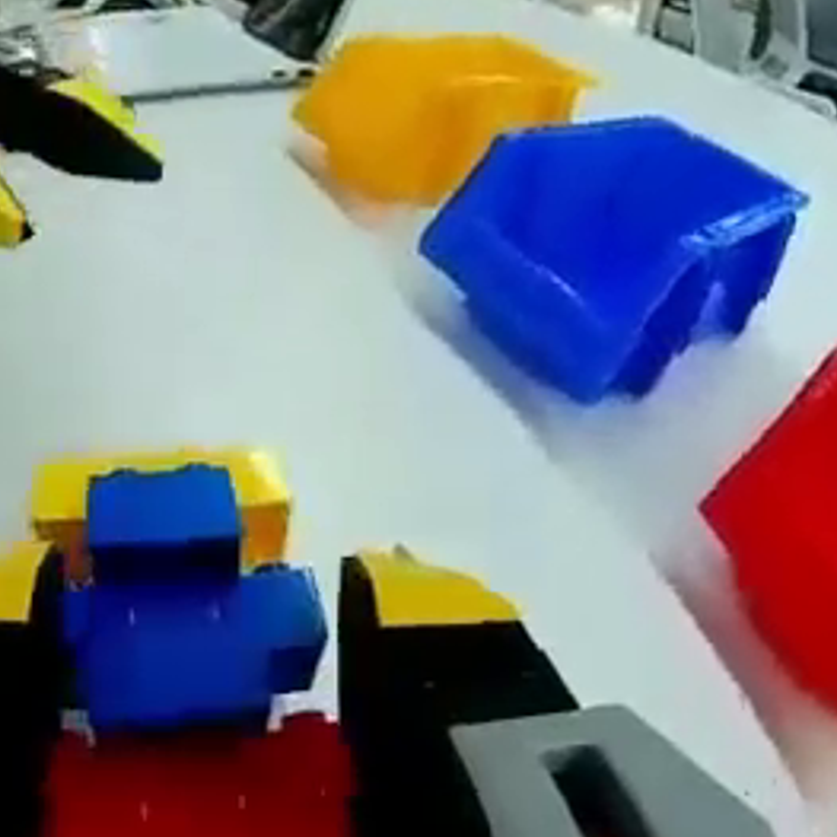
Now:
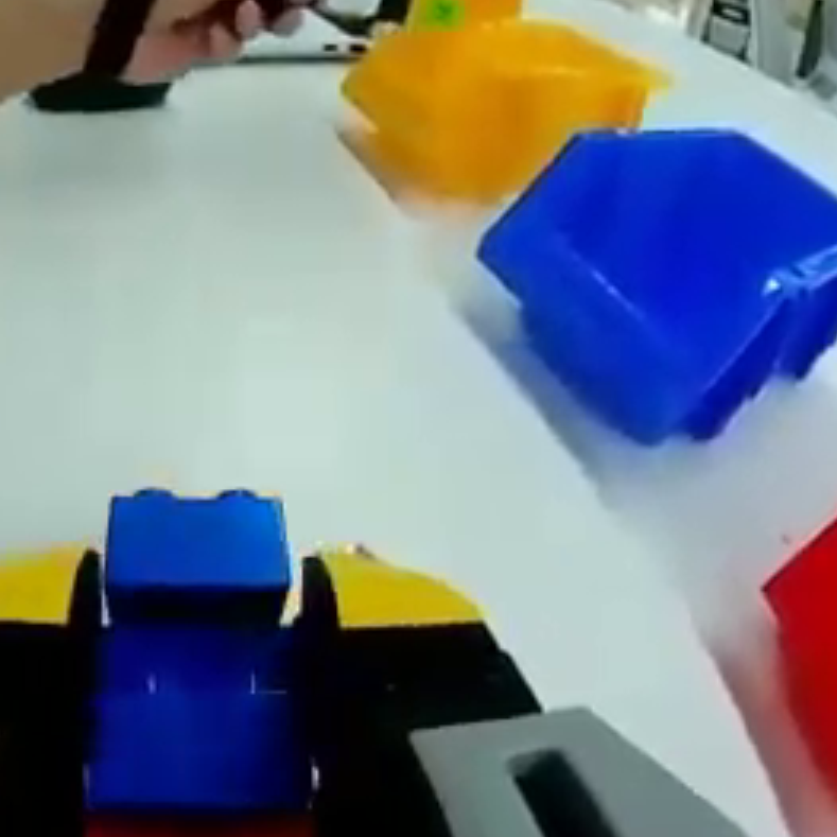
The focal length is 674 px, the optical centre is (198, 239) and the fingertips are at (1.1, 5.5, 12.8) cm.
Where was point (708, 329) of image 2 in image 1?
[633, 296]
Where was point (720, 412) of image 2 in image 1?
[654, 368]
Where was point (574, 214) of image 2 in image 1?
[504, 207]
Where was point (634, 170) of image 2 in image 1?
[558, 161]
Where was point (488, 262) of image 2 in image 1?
[430, 257]
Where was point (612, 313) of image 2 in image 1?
[545, 290]
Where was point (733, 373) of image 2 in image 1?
[652, 330]
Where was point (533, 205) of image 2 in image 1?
[465, 202]
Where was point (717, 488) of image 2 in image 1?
[659, 436]
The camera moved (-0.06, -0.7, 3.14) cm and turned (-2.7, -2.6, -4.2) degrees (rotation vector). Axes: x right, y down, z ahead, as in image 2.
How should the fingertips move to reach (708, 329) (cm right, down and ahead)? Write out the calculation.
In image 1: (633, 296)
Lens distortion: too large to triangulate
Estimated depth ≈ 16.7 cm
Right of the camera ≈ 16.1 cm
Down from the camera ≈ 2.9 cm
From the fingertips = (right, down, depth) − fingertips = (16.1, 2.9, 16.7) − (1.1, 5.5, 12.8) = (15.0, -2.6, 3.9) cm
Between the fingers? no
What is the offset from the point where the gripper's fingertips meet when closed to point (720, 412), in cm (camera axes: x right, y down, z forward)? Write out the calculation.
In image 1: (654, 368)
Lens distortion: too large to triangulate
Estimated depth ≈ 18.3 cm
Right of the camera ≈ 18.9 cm
Down from the camera ≈ 6.3 cm
From the fingertips = (right, down, depth) − fingertips = (18.9, 6.3, 18.3) − (1.1, 5.5, 12.8) = (17.8, 0.8, 5.5) cm
Between the fingers? no
